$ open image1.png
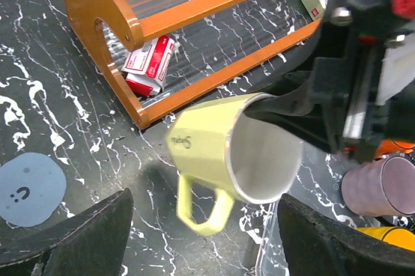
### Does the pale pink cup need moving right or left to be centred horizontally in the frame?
Left

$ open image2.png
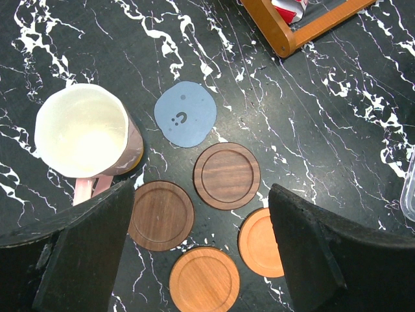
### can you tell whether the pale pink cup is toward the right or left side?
Left

